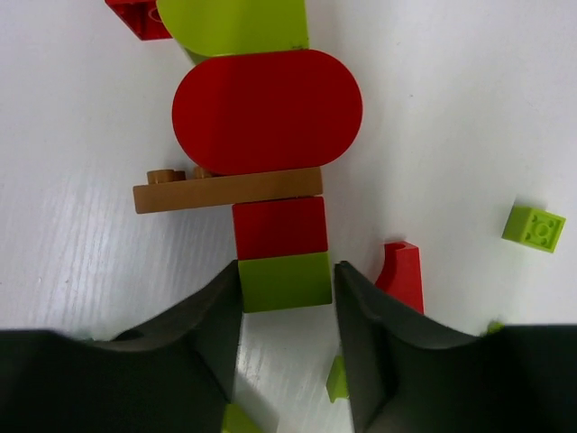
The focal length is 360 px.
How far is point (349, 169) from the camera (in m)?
0.152
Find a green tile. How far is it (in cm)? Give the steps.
Position in the image: (291, 281)
Edge pixels: (241, 287), (330, 278)
Apparent size = sqrt((330 - 241)**2 + (287 - 278)**2) = 89 px
Physical size ~ 3.1 cm
Distance = focal length * physical size / apparent size = 360 * 3.1 / 89 = 12.5 cm
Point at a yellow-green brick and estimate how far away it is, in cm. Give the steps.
Position in the image: (211, 27)
Edge pixels: (167, 28), (306, 28)
Apparent size = 306 - 167 = 139 px
Physical size ~ 4.5 cm
Distance = focal length * physical size / apparent size = 360 * 4.5 / 139 = 11.7 cm
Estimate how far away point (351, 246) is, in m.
0.156
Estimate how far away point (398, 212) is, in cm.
15.5
